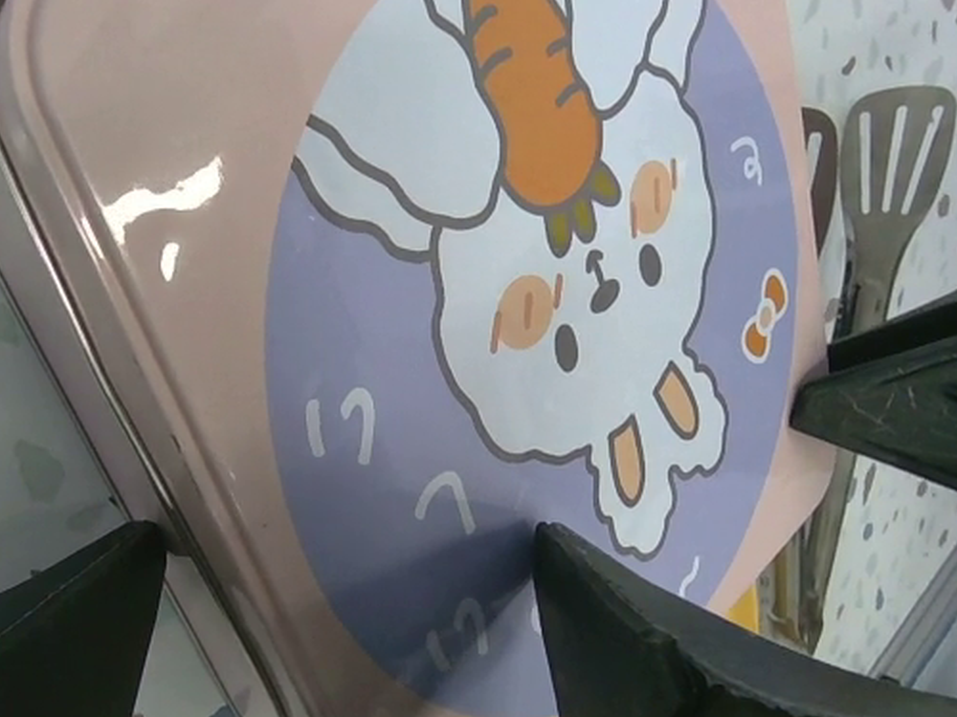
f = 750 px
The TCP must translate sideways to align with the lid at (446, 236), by two centimetres to the right.
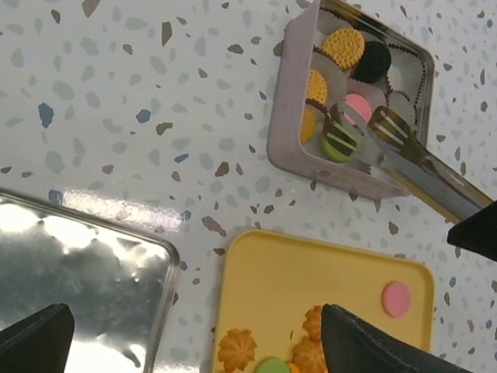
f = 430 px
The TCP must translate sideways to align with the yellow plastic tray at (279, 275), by eight centimetres to the right.
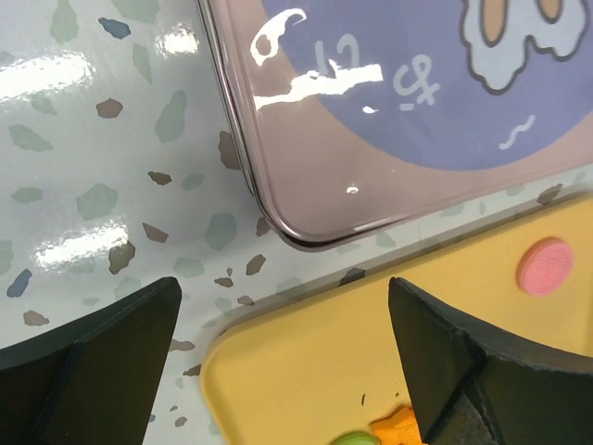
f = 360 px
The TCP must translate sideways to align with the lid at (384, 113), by three centimetres to the right.
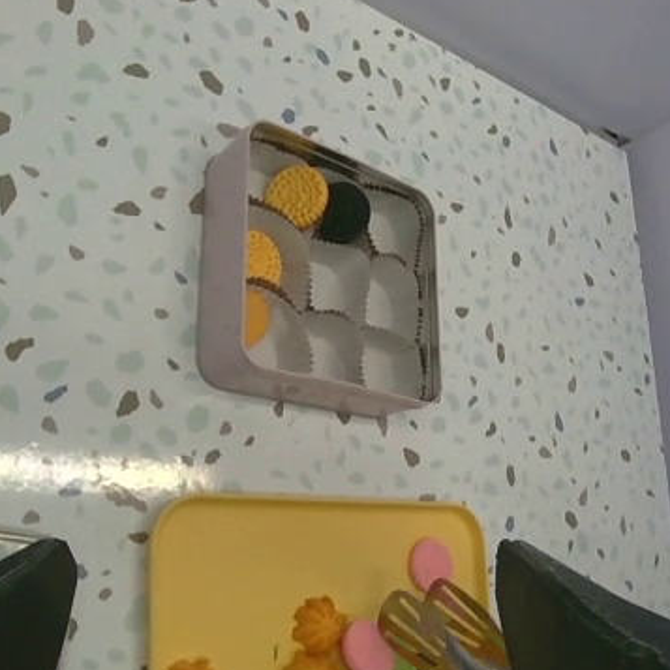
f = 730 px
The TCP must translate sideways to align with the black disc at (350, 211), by three centimetres to the right.
